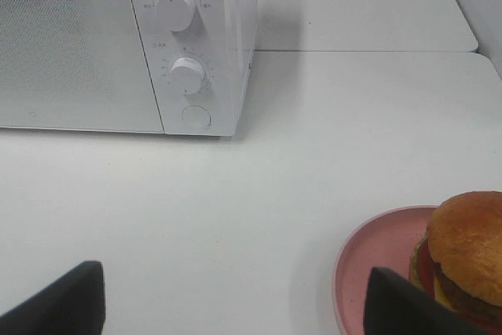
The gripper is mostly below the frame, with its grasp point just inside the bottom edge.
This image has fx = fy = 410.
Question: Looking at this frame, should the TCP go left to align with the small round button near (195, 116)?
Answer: yes

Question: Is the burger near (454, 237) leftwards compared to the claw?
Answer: no

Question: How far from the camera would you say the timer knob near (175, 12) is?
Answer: Maybe 401 millimetres.

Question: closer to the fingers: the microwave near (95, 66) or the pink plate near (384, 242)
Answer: The pink plate is closer.

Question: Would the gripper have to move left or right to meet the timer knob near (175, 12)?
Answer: Left, I think.

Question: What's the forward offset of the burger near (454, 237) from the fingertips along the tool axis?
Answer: Close to 134 millimetres.

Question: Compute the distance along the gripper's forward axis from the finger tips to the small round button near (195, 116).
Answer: 415 millimetres.

